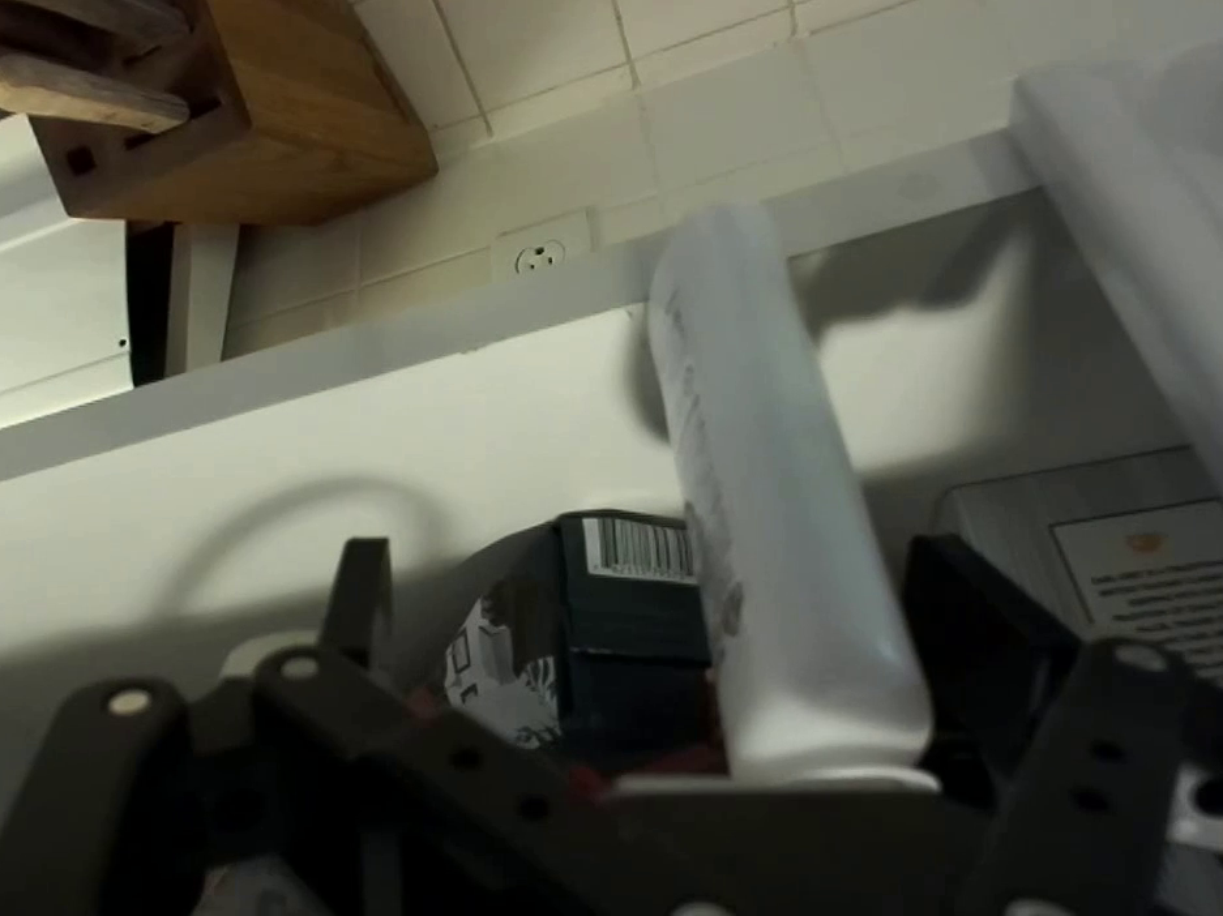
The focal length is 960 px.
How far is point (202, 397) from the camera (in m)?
0.235
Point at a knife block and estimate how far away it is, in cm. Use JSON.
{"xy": [299, 144], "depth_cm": 50.4}
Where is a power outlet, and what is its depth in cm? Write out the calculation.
Pixel: (543, 242)
Edges: (492, 261), (590, 231)
Span in pixels = sqrt((590 - 492)**2 + (261 - 231)**2) = 102 px
Real span ~ 7.0 cm
Depth = focal length * real span / span in pixels = 960 * 7.0 / 102 = 65.9 cm
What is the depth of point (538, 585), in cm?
26.1
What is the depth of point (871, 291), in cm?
20.2
